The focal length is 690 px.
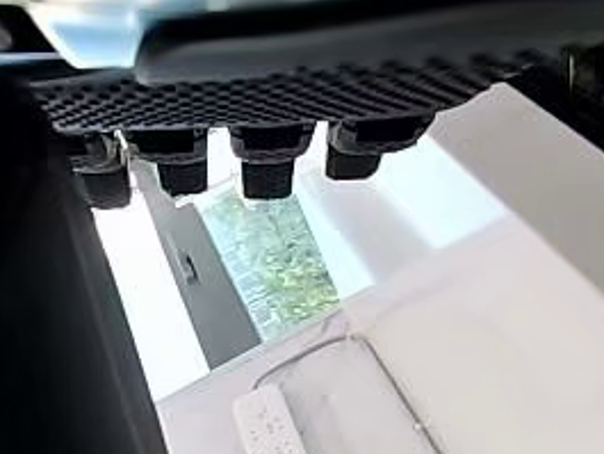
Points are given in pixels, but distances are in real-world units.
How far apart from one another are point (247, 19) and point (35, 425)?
37mm

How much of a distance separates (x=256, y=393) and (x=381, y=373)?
17.0cm

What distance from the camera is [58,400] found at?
0.166 feet

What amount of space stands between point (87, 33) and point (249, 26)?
0.046 ft

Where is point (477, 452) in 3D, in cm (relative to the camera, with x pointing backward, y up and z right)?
(-72.2, -23.6, 18.3)

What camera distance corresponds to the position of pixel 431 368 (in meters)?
0.82

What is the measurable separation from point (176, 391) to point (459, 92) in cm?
94.9

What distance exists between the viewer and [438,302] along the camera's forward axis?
0.89m

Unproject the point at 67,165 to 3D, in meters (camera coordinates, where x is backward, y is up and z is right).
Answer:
(-0.058, 0.005, -0.020)

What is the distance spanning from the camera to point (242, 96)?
0.09m

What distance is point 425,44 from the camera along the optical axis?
0.07 m

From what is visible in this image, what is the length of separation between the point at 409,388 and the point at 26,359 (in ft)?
2.70

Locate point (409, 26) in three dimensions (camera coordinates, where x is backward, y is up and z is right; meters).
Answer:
(-0.061, 0.016, 0.008)

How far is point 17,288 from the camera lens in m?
0.05

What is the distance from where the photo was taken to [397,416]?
2.758 ft

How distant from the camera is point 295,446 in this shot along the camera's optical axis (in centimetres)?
83.7

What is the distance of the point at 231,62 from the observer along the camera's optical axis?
0.217 feet
